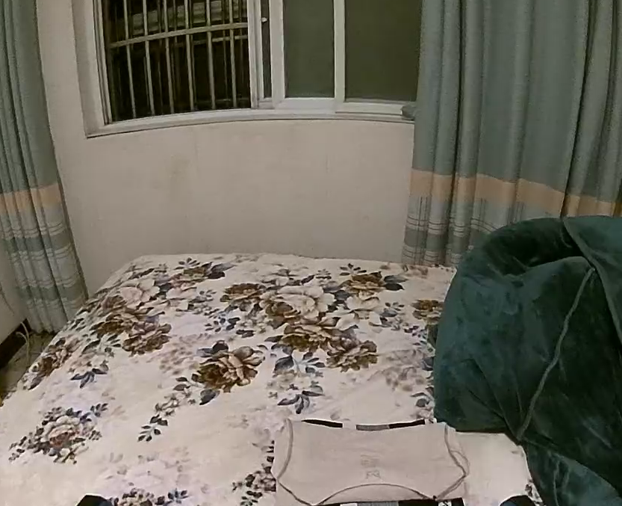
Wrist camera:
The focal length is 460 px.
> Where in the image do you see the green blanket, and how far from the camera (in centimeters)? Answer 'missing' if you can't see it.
[600, 371], 78 cm
